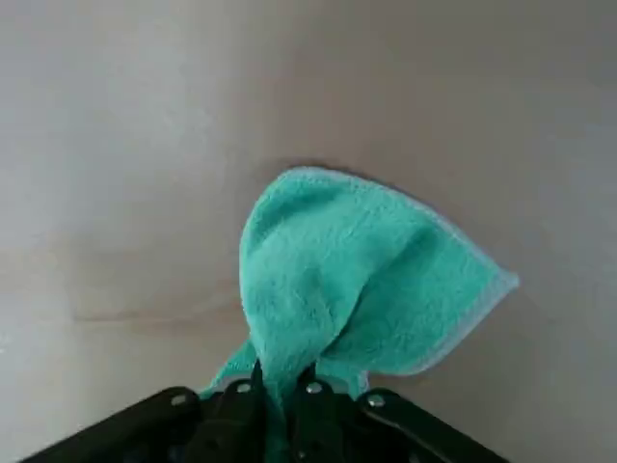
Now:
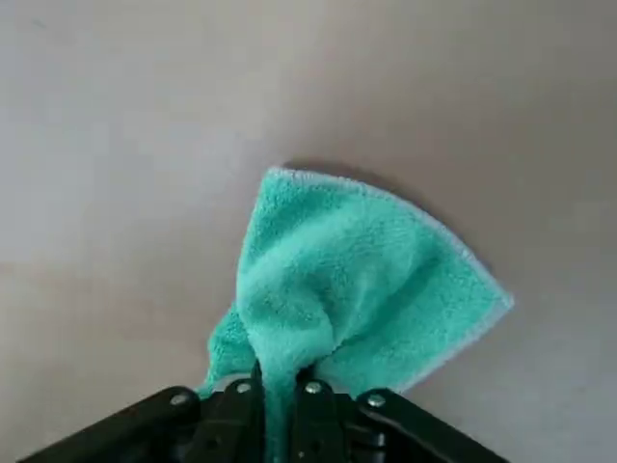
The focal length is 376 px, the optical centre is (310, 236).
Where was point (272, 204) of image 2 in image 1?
moved
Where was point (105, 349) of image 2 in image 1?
[123, 177]
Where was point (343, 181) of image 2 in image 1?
moved
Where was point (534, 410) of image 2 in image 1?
out of view
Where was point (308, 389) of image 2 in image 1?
on the gripper
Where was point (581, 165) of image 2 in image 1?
out of view
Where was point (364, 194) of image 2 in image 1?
moved
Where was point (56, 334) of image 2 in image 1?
[69, 186]
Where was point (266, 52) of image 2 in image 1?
out of view
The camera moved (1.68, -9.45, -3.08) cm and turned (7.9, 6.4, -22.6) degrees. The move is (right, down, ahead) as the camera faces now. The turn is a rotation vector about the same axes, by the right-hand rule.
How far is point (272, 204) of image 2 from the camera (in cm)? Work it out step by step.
In image 1: it moved, so can't triangulate
Depth ≈ 13.1 cm
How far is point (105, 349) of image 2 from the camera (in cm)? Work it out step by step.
In image 1: (123, 177)
Lens distortion: small
Without the rotation = (123, 177) rotated by (-7.9, -6.4, 22.6) degrees = (103, 148)
Shift in y = 148 − 349 = -201 px
Pixels from centre = 148 − 236 = -88 px
Depth = (focal length × move down − pixels from centre × move ahead) / shift = (376 × (-9.45) − (-88) × (-3.08)) / (-201) = (-3553.2 − 271.04) / (-201) = -3824.24 / (-201) = 19.0 cm
